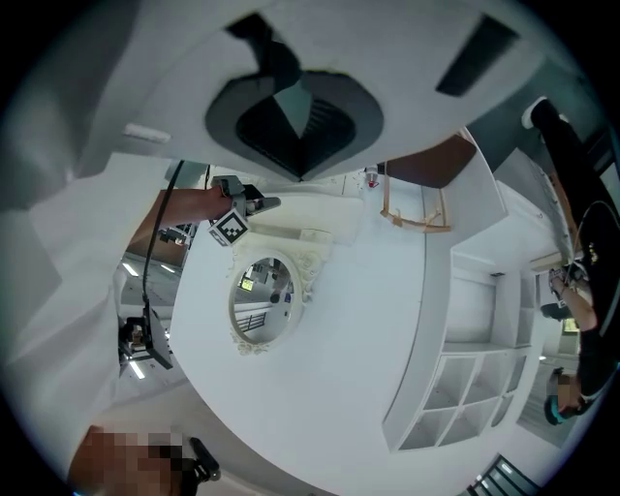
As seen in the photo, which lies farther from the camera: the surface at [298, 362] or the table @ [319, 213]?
surface at [298, 362]
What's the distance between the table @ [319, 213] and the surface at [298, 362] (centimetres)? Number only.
89
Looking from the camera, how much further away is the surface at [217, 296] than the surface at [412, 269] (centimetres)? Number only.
17
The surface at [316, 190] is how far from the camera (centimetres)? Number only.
54
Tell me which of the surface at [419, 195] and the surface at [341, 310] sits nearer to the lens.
surface at [341, 310]
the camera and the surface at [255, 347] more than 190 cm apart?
No
